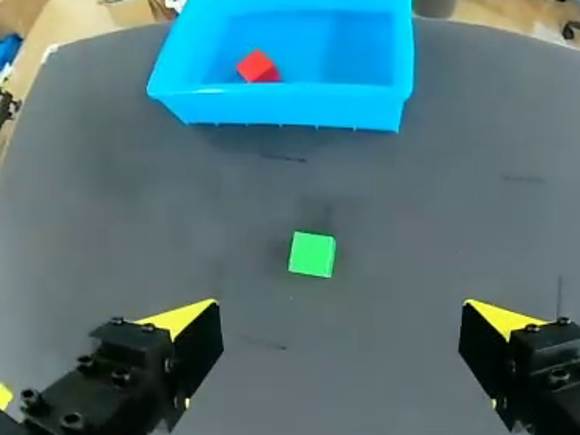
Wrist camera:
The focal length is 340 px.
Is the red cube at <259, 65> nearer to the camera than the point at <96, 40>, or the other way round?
The red cube at <259, 65>
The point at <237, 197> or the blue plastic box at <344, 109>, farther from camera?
The point at <237, 197>
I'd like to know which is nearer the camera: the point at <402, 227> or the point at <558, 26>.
The point at <402, 227>
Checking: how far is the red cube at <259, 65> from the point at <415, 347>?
278 mm
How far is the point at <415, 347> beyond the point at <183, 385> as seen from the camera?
159 mm
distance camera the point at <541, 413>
49 mm
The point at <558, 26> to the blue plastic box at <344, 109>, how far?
1495 mm
